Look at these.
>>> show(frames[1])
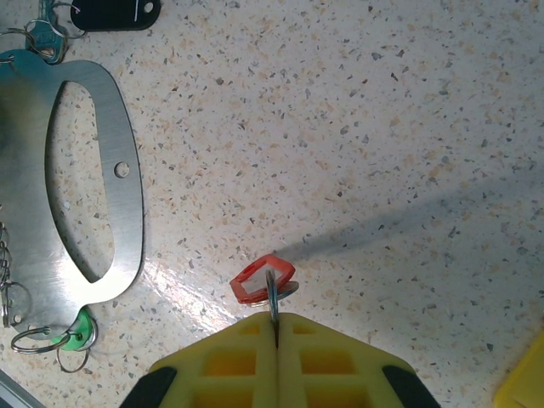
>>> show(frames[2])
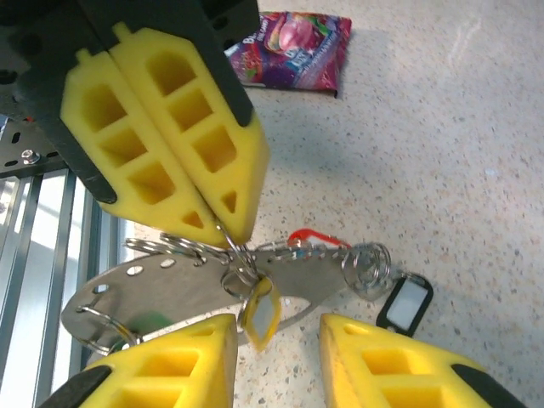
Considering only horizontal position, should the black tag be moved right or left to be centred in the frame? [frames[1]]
right
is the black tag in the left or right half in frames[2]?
right
